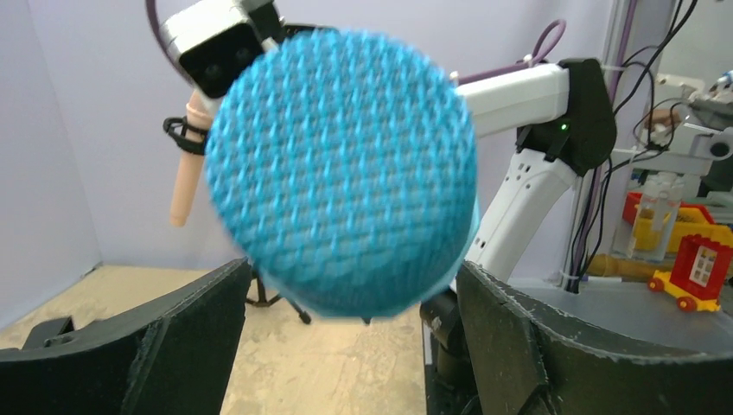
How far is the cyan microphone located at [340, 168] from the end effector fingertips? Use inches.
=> about 4.0 inches
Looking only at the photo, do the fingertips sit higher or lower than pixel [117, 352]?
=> higher
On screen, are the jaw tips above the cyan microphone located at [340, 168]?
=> no
